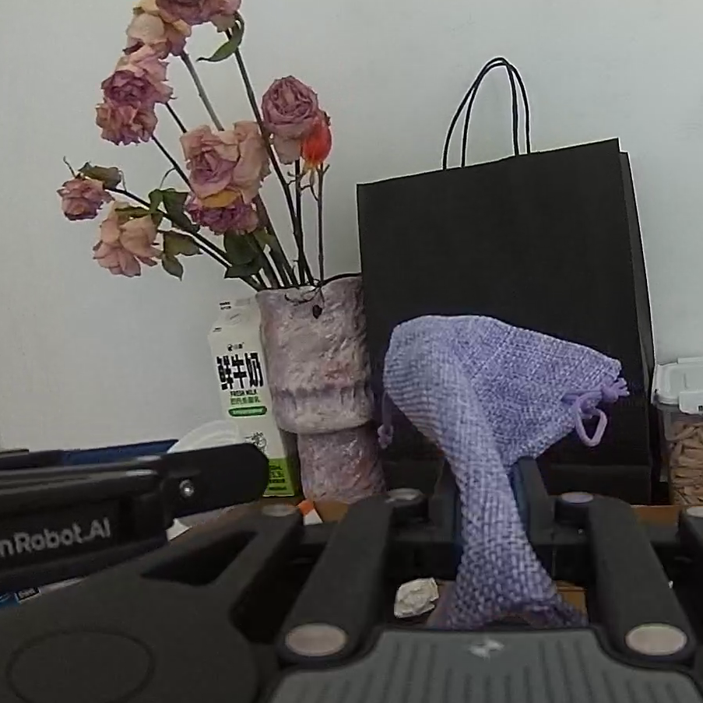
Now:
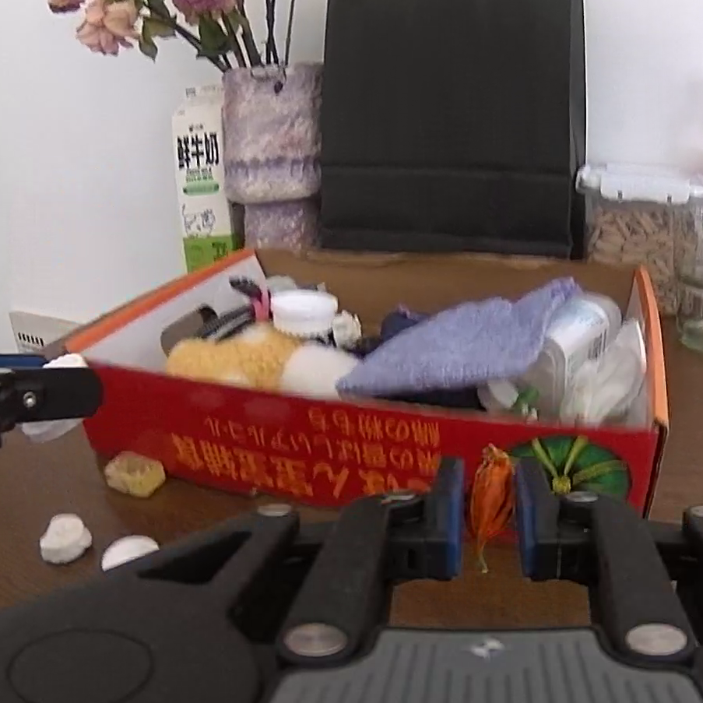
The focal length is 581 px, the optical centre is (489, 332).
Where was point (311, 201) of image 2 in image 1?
[366, 428]
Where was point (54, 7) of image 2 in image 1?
[69, 215]
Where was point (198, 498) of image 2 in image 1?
out of view
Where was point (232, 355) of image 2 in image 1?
hidden
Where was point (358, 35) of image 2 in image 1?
[396, 250]
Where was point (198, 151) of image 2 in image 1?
[240, 372]
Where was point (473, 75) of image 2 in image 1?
[528, 290]
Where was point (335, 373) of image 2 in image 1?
hidden
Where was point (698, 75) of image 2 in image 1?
out of view
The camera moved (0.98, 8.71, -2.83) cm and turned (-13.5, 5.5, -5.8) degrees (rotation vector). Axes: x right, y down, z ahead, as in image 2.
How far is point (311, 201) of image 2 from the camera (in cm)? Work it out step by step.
In image 1: (366, 428)
Lens distortion: too large to triangulate
Depth ≈ 59.7 cm
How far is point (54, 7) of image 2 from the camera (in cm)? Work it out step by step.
In image 1: (69, 215)
Lens distortion: too large to triangulate
Depth ≈ 46.0 cm
